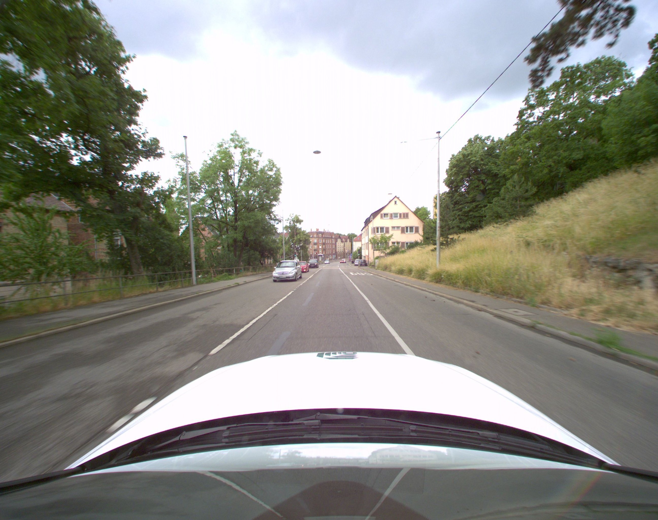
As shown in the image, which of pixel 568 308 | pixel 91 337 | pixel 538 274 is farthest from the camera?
pixel 538 274

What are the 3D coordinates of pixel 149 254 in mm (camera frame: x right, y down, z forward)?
(-11322, -275, 15110)

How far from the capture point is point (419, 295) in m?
10.4

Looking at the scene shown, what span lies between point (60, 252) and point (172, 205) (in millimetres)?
8770

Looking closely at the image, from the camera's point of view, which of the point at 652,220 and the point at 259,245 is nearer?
the point at 652,220

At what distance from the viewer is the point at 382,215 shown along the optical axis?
48.0 meters

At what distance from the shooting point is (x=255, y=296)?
10744 millimetres

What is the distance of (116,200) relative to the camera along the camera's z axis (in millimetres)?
11961

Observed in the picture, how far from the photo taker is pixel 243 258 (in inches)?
1320

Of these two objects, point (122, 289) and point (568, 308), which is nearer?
point (568, 308)

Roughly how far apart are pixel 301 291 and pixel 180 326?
6682 mm

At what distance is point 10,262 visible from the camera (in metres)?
14.1

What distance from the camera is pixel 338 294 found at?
35.2ft

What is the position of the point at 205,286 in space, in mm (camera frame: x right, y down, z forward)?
(-7721, 1664, 14859)

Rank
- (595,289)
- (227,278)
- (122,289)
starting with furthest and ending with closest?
(227,278)
(122,289)
(595,289)

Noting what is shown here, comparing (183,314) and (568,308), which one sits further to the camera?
(183,314)

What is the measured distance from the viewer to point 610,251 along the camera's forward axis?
8.02m

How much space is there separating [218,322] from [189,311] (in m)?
2.26

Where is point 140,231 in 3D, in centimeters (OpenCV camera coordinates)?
(-1031, -140, 1314)

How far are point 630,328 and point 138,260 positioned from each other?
1740 centimetres

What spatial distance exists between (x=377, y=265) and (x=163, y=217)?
91.1 feet

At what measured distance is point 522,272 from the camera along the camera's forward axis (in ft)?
26.3

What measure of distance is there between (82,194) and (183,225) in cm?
1664
